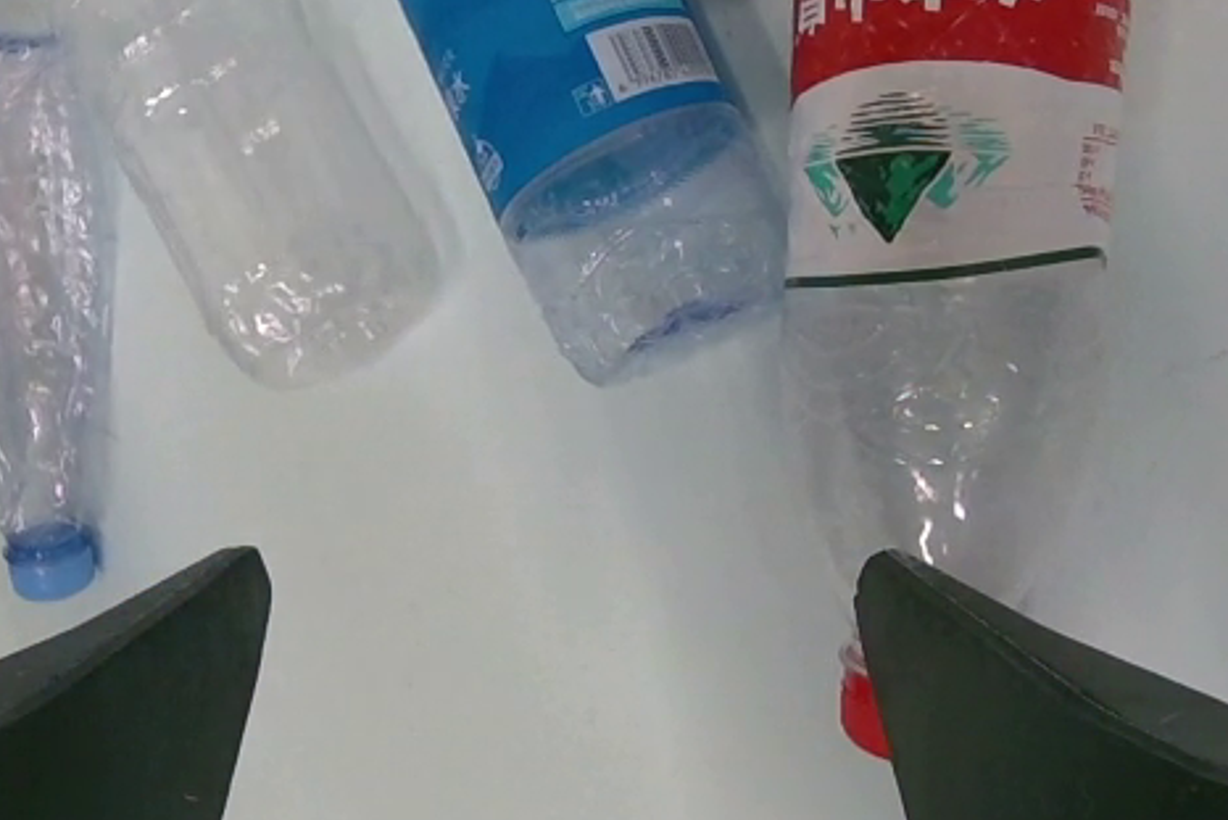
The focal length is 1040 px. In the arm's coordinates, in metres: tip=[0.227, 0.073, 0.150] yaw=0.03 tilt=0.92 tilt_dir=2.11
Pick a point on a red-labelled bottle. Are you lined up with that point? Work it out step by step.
Red-labelled bottle: at (939, 46)
Where the gripper would land, going straight down: (796, 478)
Offset right in the image ≈ 0.034 m
Offset up in the image ≈ 0.081 m
Image right, in the arm's axes = (cos(yaw), sin(yaw)) = (cos(0.03), sin(0.03)) = (1.000, 0.030)
Image up, in the arm's axes = (-sin(yaw), cos(yaw)) = (-0.030, 1.000)
Move = offset right × image right + offset up × image up = 0.034 × (1.000, 0.030) + 0.081 × (-0.030, 1.000) = (0.032, 0.082) m
New position = tip + move = (0.227, 0.073) + (0.032, 0.082) = (0.259, 0.155) m
Length of the move = √(0.032² + 0.082²) = 0.088 m
Lined up (within 0.02 m)? 0.088 ≥ 0.02, so no
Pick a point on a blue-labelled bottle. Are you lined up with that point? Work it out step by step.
Blue-labelled bottle: at (570, 6)
Where the gripper would land, going straight down: (796, 478)
Offset right in the image ≈ -0.044 m
Offset up in the image ≈ 0.101 m
Image right, in the arm's axes = (cos(yaw), sin(yaw)) = (cos(0.03), sin(0.03)) = (1.000, 0.030)
Image up, in the arm's axes = (-sin(yaw), cos(yaw)) = (-0.030, 1.000)
Move = offset right × image right + offset up × image up = -0.044 × (1.000, 0.030) + 0.101 × (-0.030, 1.000) = (-0.047, 0.100) m
New position = tip + move = (0.227, 0.073) + (-0.047, 0.100) = (0.180, 0.173) m
Length of the move = √((-0.047)² + 0.100²) = 0.110 m
Lined up (within 0.02 m)? 0.110 ≥ 0.02, so no
